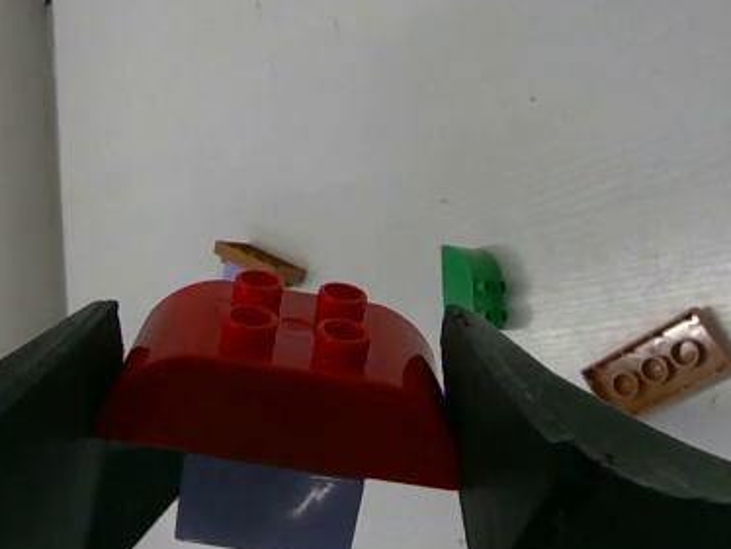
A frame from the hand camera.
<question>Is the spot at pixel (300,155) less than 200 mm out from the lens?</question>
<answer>no</answer>
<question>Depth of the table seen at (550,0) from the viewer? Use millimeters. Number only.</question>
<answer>424</answer>
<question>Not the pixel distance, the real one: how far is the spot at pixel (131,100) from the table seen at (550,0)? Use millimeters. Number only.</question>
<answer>400</answer>
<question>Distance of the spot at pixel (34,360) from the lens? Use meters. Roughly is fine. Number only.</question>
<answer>0.11</answer>
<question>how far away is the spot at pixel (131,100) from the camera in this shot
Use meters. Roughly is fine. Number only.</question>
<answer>0.67</answer>
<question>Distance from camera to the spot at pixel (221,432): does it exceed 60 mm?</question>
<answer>yes</answer>
